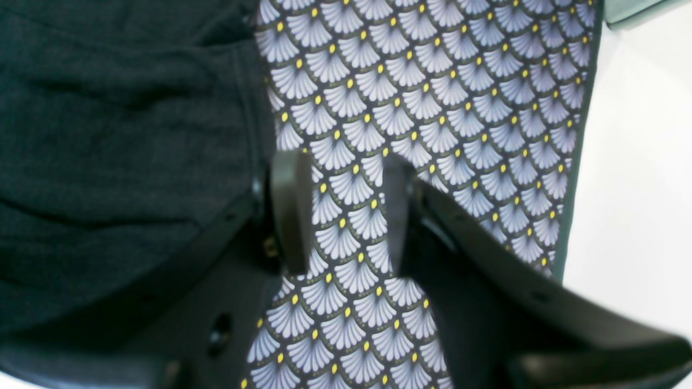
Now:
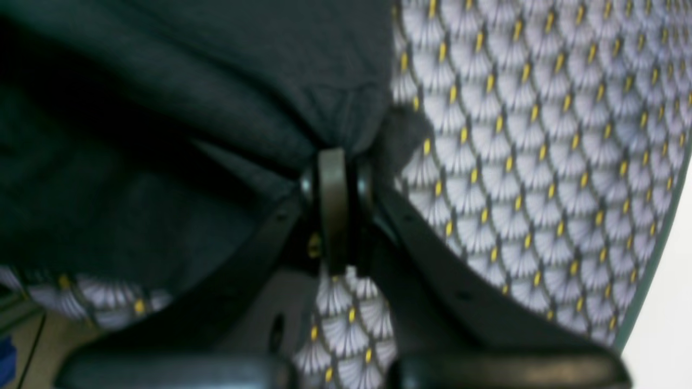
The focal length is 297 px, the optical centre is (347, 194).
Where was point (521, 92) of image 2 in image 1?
[374, 225]
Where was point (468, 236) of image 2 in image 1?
[353, 369]
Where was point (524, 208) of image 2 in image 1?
[402, 326]
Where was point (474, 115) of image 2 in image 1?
[334, 259]
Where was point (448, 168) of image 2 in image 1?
[320, 313]
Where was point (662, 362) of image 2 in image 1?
out of view
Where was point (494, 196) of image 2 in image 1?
[370, 325]
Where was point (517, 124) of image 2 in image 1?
[377, 254]
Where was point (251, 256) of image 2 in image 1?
on the gripper
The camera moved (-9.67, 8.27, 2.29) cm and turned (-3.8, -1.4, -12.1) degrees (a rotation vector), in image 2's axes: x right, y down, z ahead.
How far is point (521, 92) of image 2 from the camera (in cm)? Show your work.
Match in image 1: (374, 225)
Lens distortion: small
Corrected for the turn = (374, 225) rotated by (3.8, 1.4, 12.1) degrees = (376, 211)
Parallax in x = 376 - 521 = -145 px
Pixels from centre = 376 - 347 = 29 px
Depth = (focal length · move right - pixels from centre · move ahead) / parallax = (297 · (-9.67) - 29 · 2.29) / (-145) = (-2871.99 - 66.41) / (-145) = -2938.4 / (-145) = 20.3 cm
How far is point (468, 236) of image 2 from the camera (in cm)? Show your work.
Match in image 1: (353, 369)
Lens distortion: small
Corrected for the turn = (353, 369) rotated by (3.8, 1.4, 12.1) degrees = (326, 342)
Parallax in x = 326 - 468 = -142 px
Pixels from centre = 326 - 347 = -21 px
Depth = (focal length · move right - pixels from centre · move ahead) / parallax = (297 · (-9.67) - (-21) · 2.29) / (-142) = (-2871.99 - (-48.09)) / (-142) = -2823.9 / (-142) = 19.9 cm
